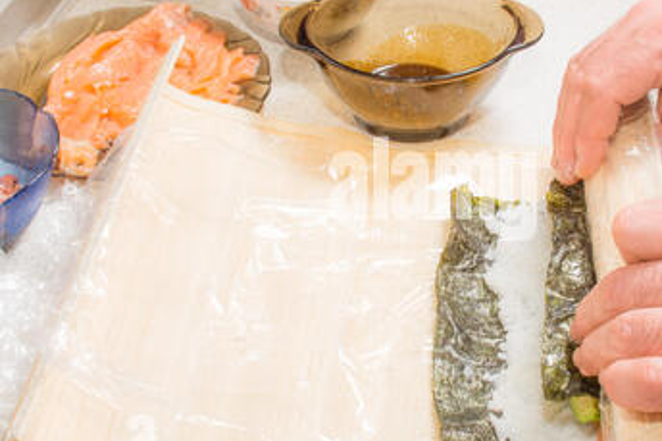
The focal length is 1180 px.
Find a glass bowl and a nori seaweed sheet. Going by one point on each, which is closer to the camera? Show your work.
Glass bowl: at (412, 49), depth ≈ 82.7 cm
Nori seaweed sheet: at (468, 337), depth ≈ 70.4 cm
Depths: 70.4 < 82.7
Answer: nori seaweed sheet
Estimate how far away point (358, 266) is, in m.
0.738
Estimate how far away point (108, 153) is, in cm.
76.1
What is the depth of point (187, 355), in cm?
68.9
